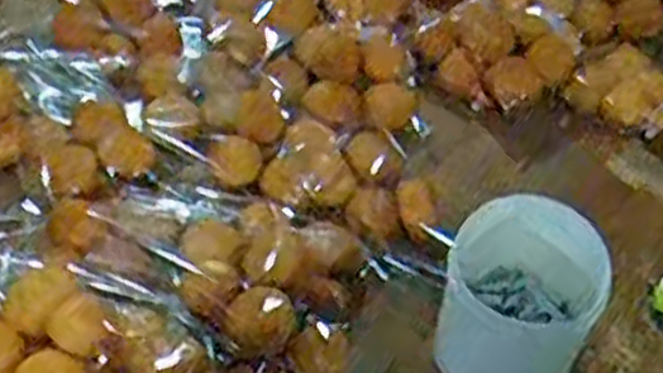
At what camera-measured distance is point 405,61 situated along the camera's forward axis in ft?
2.915

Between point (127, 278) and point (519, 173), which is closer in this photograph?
point (127, 278)

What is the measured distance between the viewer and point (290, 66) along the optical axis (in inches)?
34.91

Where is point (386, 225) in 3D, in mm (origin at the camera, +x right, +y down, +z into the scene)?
(45, 32, 775)

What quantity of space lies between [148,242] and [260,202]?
3.83 inches

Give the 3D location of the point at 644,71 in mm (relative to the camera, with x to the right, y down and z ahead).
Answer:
(302, -111, 899)

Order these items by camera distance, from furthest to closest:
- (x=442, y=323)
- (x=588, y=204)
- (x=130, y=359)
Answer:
(x=588, y=204), (x=442, y=323), (x=130, y=359)

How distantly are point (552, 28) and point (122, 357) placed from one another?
0.523 m

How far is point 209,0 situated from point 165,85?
138mm

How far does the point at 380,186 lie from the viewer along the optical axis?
782 mm

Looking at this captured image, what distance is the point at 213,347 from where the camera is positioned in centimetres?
68.0

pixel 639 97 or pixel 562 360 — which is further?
pixel 639 97

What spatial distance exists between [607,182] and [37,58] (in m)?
0.531

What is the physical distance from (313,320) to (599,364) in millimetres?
230

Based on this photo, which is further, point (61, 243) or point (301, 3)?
point (301, 3)

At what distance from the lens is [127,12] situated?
0.914 metres

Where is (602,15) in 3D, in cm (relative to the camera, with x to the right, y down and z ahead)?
(30.0, -18.9, 103.2)

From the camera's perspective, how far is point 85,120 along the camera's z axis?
835 mm

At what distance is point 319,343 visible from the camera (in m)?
0.694

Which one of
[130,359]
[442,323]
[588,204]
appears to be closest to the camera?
[130,359]

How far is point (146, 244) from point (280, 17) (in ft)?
0.905

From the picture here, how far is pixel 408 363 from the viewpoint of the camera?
716mm

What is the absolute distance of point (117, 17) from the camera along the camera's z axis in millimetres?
913
